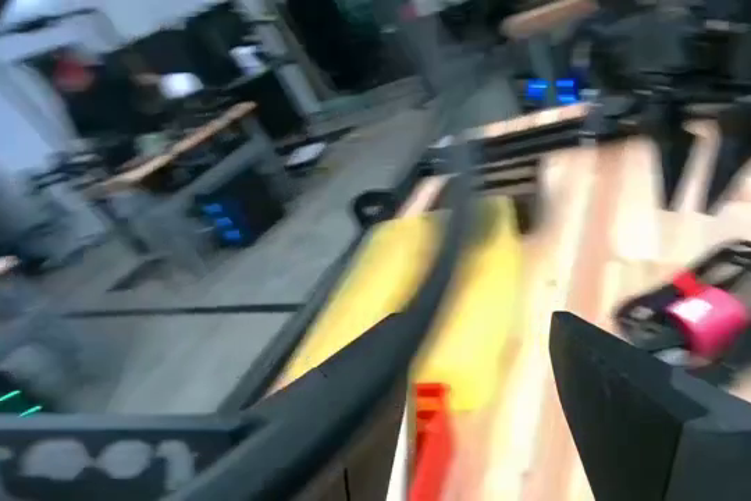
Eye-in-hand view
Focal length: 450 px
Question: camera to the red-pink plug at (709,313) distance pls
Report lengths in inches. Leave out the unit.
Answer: 13.1

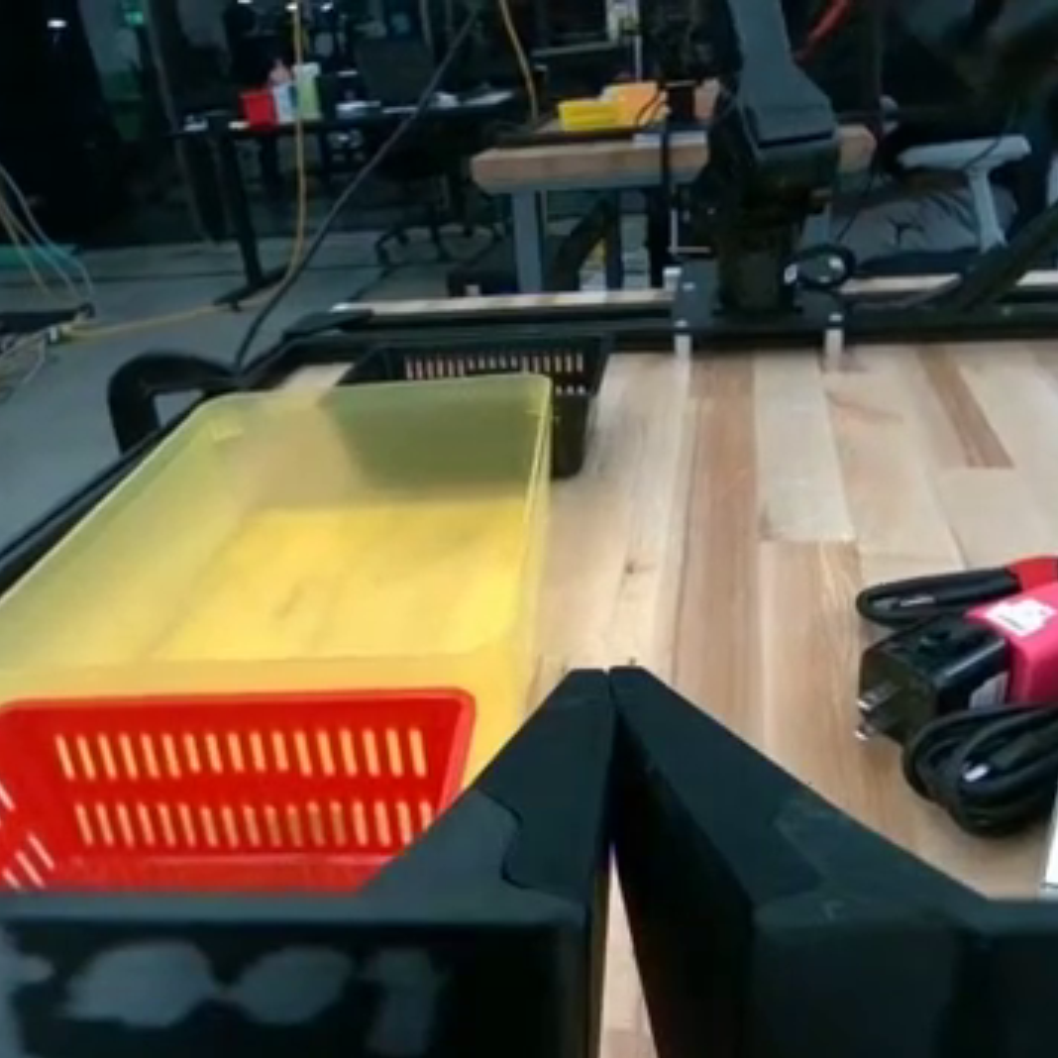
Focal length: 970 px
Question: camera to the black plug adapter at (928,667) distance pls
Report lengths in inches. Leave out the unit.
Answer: 12.1

